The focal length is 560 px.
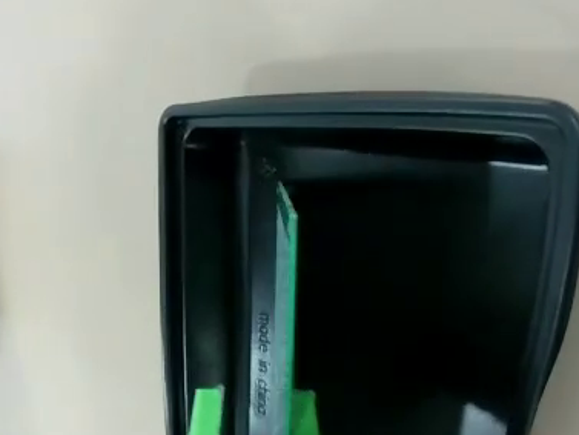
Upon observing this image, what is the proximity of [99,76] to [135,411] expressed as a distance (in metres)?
0.186

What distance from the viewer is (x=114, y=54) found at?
0.854ft

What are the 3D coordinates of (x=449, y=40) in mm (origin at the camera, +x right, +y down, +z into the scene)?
(44, -49, 143)

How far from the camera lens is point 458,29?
0.463 ft

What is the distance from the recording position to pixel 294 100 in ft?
0.477

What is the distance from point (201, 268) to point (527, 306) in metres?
0.113

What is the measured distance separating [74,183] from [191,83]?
0.123 m

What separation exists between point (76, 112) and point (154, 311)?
125 mm

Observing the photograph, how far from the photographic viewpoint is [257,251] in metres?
0.202

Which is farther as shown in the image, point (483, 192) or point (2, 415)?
point (2, 415)

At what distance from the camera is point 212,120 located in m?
0.172

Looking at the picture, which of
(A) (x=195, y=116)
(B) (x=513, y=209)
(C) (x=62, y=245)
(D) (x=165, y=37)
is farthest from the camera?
(C) (x=62, y=245)

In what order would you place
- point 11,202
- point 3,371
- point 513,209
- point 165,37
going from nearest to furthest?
1. point 513,209
2. point 165,37
3. point 11,202
4. point 3,371

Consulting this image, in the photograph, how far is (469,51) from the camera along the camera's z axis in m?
0.140

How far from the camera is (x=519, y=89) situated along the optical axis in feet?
0.432

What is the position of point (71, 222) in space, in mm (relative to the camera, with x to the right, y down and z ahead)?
(-130, 1, 312)

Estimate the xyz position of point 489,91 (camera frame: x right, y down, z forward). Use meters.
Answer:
(0.053, -0.034, 0.138)

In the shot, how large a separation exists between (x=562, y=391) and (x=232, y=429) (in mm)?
139

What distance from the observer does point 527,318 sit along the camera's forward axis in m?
0.134

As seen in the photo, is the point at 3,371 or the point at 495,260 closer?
the point at 495,260

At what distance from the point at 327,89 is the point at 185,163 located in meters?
0.055

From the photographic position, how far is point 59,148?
1.029 ft

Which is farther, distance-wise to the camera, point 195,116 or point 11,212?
point 11,212
